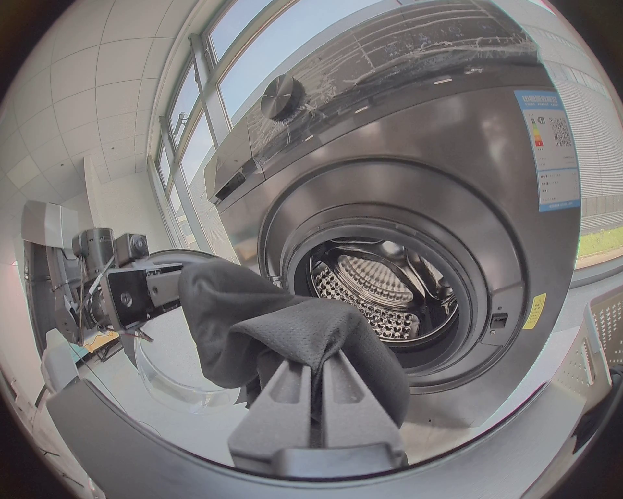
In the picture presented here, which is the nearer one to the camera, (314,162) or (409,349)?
(314,162)

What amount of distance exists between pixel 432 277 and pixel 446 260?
363mm

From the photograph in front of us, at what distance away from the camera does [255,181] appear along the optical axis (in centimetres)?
24.7

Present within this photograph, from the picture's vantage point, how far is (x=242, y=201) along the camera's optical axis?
0.289 meters

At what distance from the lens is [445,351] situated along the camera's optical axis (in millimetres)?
186

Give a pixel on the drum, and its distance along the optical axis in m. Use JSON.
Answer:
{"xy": [375, 292], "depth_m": 0.587}

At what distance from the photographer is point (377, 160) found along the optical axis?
0.483ft

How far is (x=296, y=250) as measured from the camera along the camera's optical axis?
0.270m

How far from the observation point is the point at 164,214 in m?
2.738

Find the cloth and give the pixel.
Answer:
[285, 324]

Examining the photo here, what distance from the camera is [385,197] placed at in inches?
6.52

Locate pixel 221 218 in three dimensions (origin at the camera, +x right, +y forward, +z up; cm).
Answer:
(-21.2, 36.5, 7.3)

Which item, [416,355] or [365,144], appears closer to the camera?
[365,144]

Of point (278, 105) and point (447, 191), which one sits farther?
point (278, 105)

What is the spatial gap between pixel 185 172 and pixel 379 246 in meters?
2.861

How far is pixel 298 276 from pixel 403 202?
0.746 feet

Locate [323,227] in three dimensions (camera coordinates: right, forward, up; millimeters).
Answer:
(14, 222, 29)

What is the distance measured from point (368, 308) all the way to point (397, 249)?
24.6cm

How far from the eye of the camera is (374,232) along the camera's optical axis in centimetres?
18.5
